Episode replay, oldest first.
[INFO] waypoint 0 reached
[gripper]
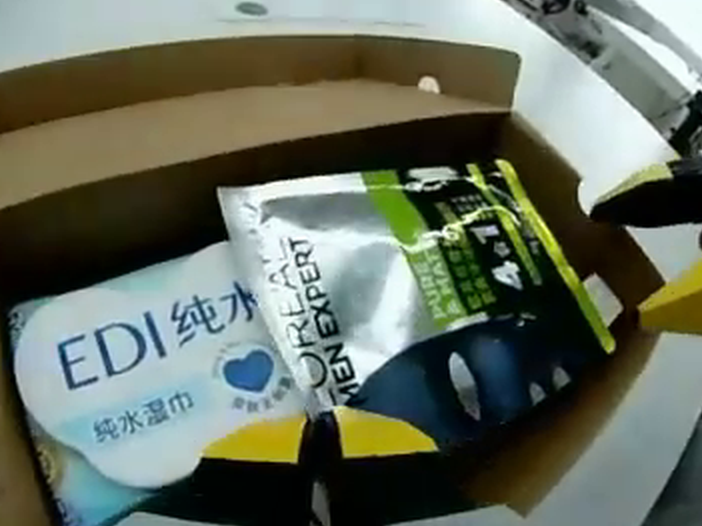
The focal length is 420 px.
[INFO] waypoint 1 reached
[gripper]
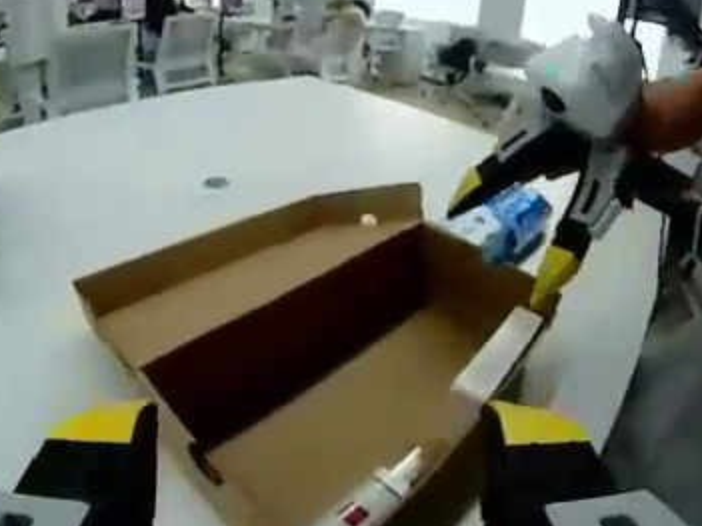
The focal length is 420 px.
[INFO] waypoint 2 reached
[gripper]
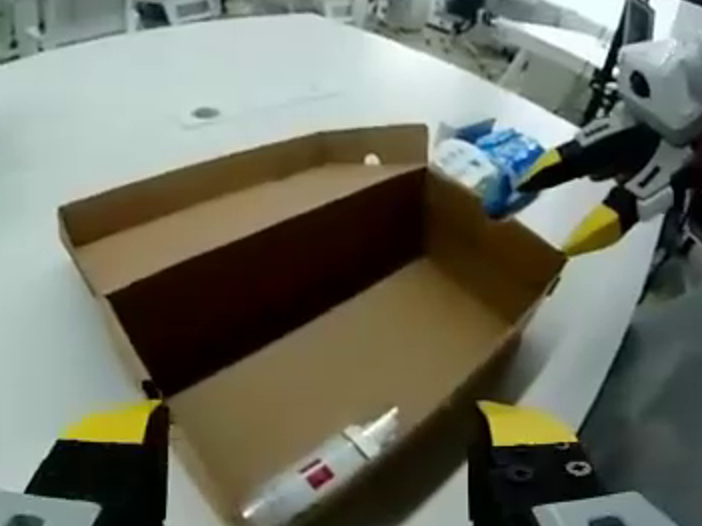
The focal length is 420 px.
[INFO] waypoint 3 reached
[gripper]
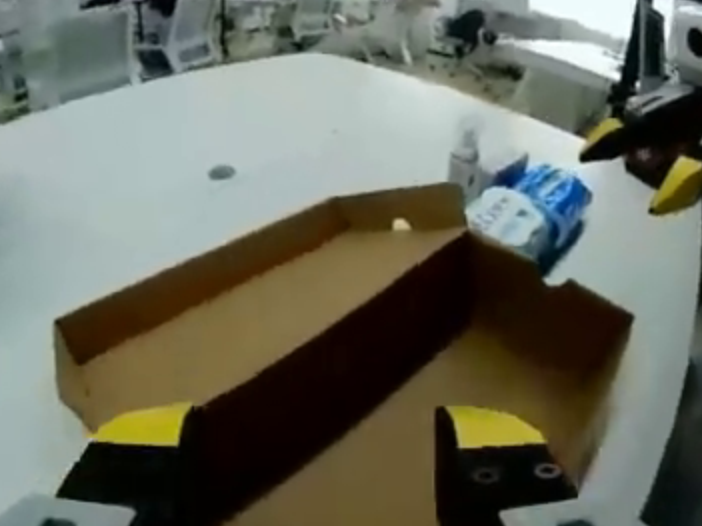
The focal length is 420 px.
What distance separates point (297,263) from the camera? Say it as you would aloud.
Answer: Fifteen inches
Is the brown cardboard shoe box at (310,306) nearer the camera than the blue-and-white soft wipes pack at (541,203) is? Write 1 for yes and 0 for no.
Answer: 1
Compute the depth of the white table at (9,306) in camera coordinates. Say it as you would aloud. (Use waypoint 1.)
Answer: Thirteen inches
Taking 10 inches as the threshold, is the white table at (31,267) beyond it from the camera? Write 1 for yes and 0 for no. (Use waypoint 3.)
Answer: 1
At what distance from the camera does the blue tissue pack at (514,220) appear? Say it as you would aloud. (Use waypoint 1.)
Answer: Twenty inches
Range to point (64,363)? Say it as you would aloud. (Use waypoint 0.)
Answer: Four inches
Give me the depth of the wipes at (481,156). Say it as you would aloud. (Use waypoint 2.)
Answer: Eighteen inches
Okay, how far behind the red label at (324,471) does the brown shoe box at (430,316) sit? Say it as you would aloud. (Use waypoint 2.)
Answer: Five inches
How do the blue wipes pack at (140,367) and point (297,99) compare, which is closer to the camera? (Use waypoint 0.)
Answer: The blue wipes pack at (140,367)
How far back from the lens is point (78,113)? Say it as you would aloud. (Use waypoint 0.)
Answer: Nine inches
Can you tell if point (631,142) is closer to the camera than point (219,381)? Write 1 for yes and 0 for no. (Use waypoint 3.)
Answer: 0
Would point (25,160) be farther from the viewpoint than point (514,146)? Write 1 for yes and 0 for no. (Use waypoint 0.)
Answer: 0
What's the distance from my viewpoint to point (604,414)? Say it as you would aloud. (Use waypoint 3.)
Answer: Twelve inches
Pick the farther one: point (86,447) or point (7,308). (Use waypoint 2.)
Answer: Point (7,308)
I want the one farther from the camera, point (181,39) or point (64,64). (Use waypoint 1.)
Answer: Point (181,39)
